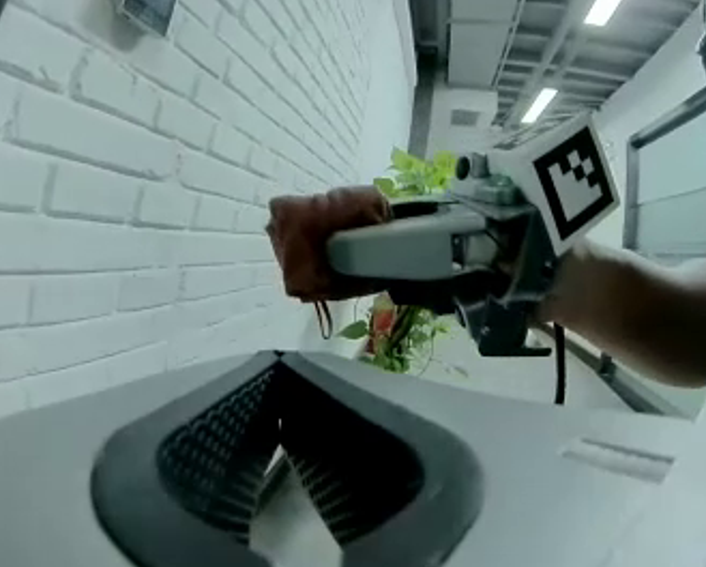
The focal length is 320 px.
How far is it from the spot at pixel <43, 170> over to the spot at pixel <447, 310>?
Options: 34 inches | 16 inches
16 inches
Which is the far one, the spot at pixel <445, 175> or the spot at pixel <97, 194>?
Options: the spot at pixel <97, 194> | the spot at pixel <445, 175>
the spot at pixel <445, 175>
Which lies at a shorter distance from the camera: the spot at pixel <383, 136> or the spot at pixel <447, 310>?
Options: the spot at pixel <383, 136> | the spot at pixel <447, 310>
the spot at pixel <447, 310>
